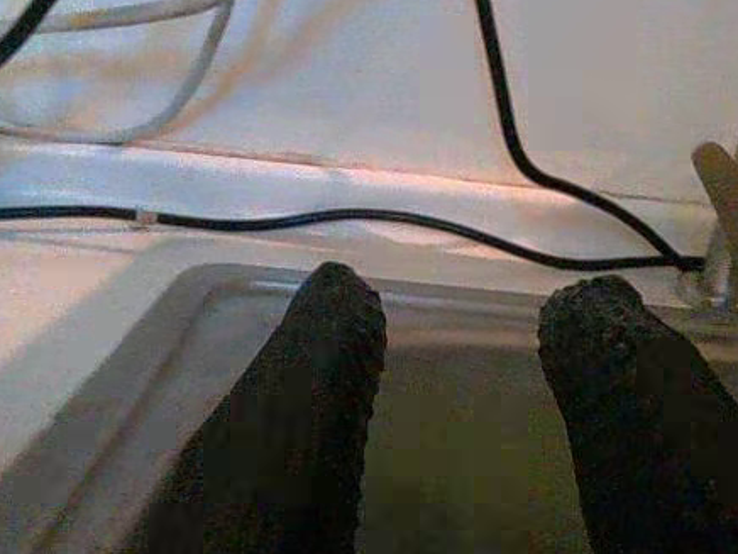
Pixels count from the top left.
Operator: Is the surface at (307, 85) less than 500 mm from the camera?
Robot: Yes.
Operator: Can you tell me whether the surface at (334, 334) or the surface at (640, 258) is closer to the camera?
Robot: The surface at (334, 334).
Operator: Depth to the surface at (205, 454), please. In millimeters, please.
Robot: 67 mm.
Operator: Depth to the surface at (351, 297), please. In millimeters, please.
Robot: 98 mm.
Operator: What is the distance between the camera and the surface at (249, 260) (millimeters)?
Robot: 329 mm.
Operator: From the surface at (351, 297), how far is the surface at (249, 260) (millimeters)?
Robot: 238 mm.
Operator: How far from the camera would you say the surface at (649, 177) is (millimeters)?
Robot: 358 mm.
